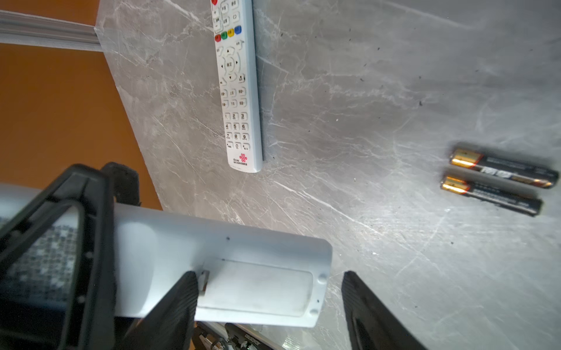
Out of the remote seen at 243,272 and the table seen at 364,91, closest to the camera is the remote.
Taking depth into account, the table seen at 364,91 and the remote seen at 243,272 are 14.7 cm apart.
Looking at pixel 199,55 and pixel 459,104, the camera sits closer to pixel 459,104.
As for pixel 374,108 and pixel 85,215, the farther away is pixel 374,108.
From the lens, pixel 391,207 is about 16.5 cm away.
Weighing pixel 69,255 against pixel 245,338 for camera distance, the nearer is pixel 69,255.
The 3D distance between pixel 459,104 and pixel 391,207 comes to 8.2 cm.
